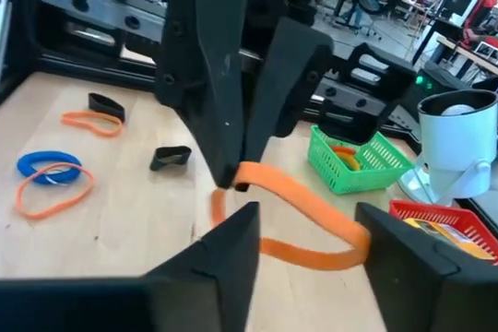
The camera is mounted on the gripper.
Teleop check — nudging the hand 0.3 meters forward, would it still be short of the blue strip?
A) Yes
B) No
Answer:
B
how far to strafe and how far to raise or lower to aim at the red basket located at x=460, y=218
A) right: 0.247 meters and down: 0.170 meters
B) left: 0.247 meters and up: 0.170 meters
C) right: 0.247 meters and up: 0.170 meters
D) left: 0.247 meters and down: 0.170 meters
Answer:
A
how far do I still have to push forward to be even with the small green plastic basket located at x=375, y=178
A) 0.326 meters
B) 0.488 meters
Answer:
A
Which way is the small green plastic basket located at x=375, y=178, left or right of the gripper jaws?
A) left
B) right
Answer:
B
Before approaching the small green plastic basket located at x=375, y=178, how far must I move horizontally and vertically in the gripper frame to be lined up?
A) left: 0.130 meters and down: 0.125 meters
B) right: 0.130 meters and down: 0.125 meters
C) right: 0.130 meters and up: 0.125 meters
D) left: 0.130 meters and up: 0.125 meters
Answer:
B
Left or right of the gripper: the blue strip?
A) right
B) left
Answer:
B
